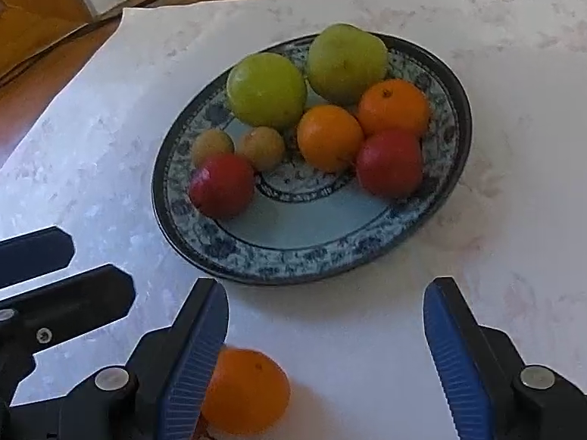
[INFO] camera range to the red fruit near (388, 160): 20.5 cm
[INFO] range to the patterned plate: 22.4 cm
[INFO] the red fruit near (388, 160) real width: 3.0 cm
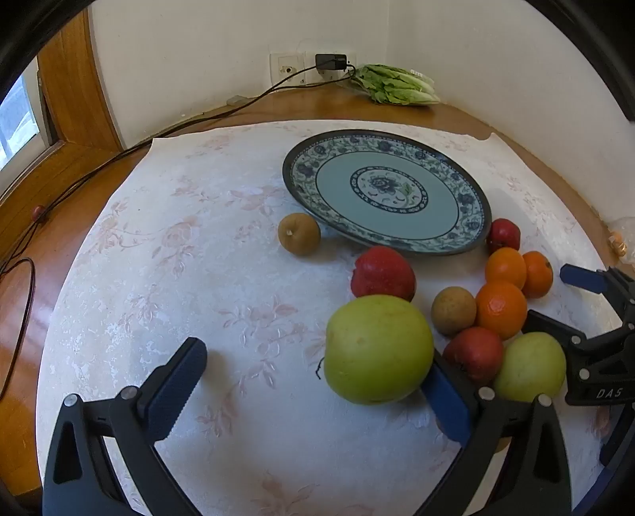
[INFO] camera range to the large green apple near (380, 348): 7.8 cm
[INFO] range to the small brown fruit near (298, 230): 13.6 cm
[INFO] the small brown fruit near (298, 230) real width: 2.4 cm
